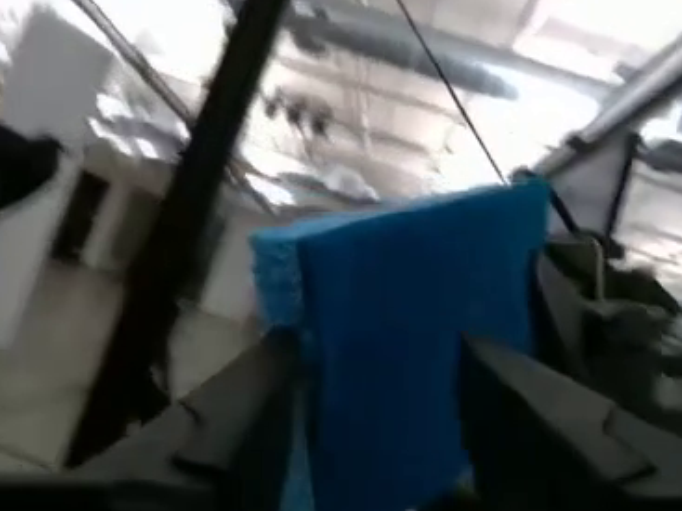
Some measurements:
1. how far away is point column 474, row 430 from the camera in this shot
Roughly 9.5 cm.
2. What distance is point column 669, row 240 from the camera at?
Depth: 419.7 cm.
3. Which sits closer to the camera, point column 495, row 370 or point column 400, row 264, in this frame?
That's point column 495, row 370.
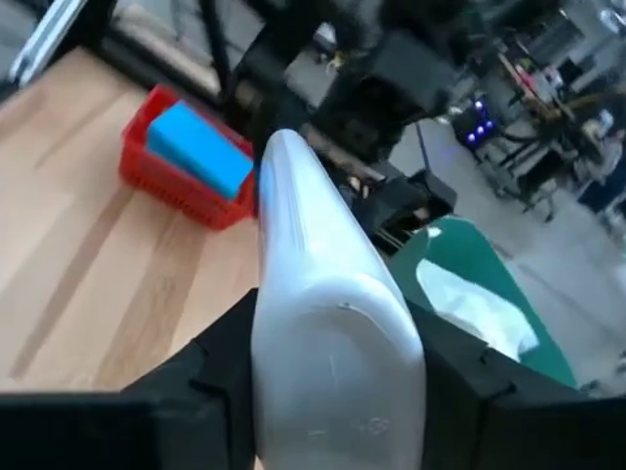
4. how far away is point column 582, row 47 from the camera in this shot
Roughly 465.2 cm.
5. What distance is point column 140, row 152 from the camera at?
Depth: 39.5 cm.
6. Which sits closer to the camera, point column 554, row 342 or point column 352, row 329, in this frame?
That's point column 352, row 329.
